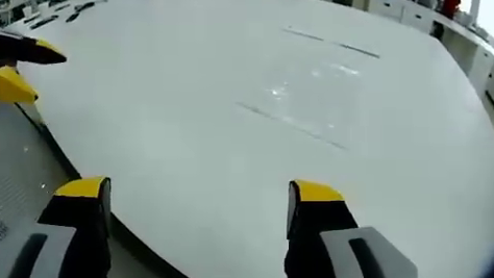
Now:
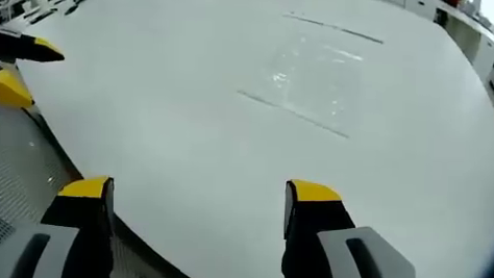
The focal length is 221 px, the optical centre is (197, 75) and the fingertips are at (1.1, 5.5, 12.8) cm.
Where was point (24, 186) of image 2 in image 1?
[22, 188]
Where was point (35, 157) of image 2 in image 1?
[34, 161]
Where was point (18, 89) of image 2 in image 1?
[21, 84]
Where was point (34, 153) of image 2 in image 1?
[33, 157]
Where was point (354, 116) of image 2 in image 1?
[351, 128]
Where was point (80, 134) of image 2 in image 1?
[82, 140]
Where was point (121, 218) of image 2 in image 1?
[118, 217]
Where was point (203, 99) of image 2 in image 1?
[204, 110]
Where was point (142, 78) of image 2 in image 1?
[144, 87]
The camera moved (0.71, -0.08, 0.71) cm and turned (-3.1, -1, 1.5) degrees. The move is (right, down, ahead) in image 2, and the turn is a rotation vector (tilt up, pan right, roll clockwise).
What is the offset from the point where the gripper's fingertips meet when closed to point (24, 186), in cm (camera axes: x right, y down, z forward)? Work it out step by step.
Match in image 1: (22, 188)
Lens distortion: too large to triangulate
Estimated depth: about 14.4 cm
Right of the camera: about -16.8 cm
Down from the camera: about 10.9 cm
From the fingertips = (right, down, depth) - fingertips = (-16.8, 10.9, 14.4) - (1.1, 5.5, 12.8) = (-17.9, 5.4, 1.6) cm
Between the fingers? no
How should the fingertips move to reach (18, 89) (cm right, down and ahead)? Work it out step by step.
Match in image 1: (21, 84)
Lens distortion: too large to triangulate
Estimated depth: about 14.6 cm
Right of the camera: about -15.7 cm
Down from the camera: about 1.2 cm
From the fingertips = (right, down, depth) - fingertips = (-15.7, 1.2, 14.6) - (1.1, 5.5, 12.8) = (-16.8, -4.3, 1.8) cm
Between the fingers? no
